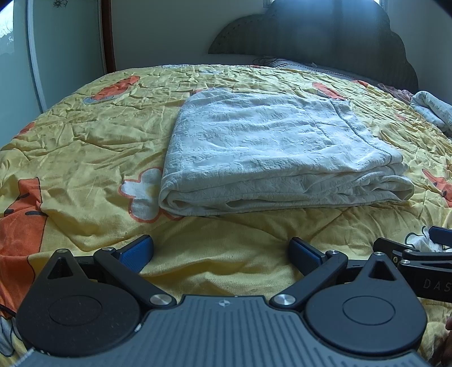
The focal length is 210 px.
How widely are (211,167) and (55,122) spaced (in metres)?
0.373

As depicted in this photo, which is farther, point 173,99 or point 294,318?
point 173,99

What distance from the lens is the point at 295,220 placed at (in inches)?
6.33

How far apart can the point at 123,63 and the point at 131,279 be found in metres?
1.638

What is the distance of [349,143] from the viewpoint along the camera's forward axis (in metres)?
0.212

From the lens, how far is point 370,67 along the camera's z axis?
3.937 feet

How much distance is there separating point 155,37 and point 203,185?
149.3 cm

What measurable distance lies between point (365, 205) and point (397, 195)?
0.192 feet

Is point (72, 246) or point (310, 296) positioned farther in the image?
point (72, 246)

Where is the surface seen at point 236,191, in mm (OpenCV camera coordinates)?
(10, 1, 153)

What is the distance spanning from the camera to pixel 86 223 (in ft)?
0.472

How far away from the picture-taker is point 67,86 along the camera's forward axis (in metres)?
0.790

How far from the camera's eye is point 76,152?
224mm

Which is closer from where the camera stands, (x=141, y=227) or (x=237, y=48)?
(x=141, y=227)

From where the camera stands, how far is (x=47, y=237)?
13.1cm

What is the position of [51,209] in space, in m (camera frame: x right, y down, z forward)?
(-0.159, 0.018, 0.149)

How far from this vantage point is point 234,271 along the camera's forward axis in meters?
0.128
